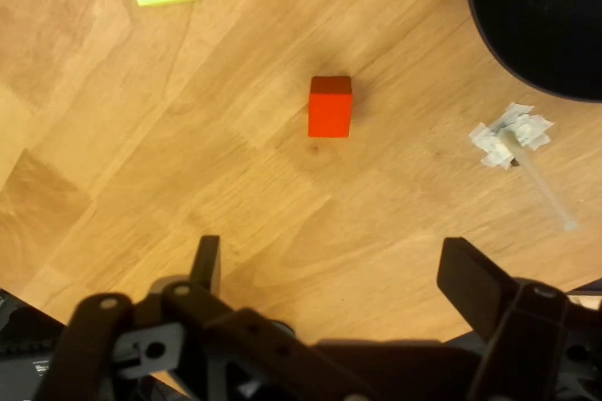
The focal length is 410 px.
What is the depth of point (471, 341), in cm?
42.9
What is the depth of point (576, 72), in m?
0.223
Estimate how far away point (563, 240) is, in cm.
34.4
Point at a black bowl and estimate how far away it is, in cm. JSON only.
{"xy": [544, 35], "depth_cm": 24.1}
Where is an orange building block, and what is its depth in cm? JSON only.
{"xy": [330, 88], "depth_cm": 27.8}
